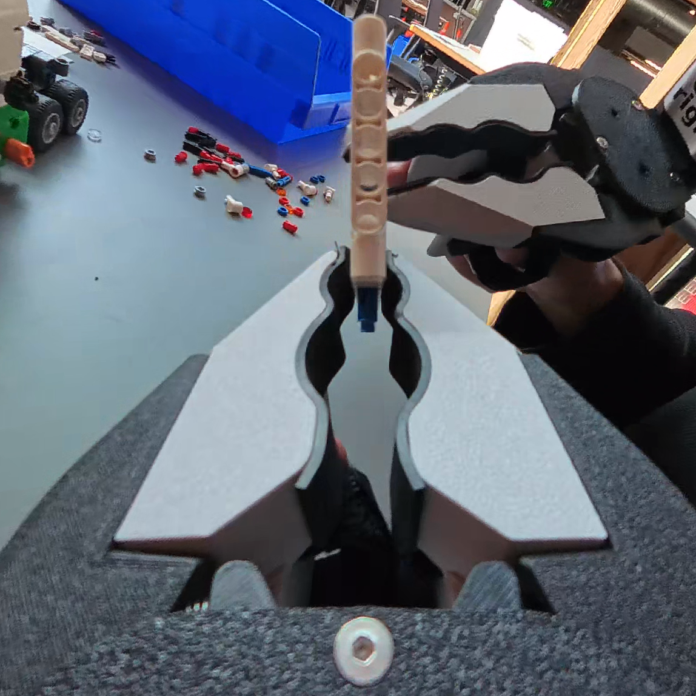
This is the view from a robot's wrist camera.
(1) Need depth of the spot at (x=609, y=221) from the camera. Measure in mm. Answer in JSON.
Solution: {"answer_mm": 192}
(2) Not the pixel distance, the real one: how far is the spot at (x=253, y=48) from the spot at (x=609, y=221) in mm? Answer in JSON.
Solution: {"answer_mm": 350}
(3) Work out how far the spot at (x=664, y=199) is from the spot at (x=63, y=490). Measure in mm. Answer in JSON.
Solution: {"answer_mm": 237}
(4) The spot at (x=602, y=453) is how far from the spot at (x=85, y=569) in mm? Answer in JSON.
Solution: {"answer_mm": 74}
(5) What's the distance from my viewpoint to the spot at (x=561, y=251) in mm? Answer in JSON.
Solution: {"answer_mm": 189}
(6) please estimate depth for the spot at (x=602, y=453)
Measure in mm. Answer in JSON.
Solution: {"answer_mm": 76}
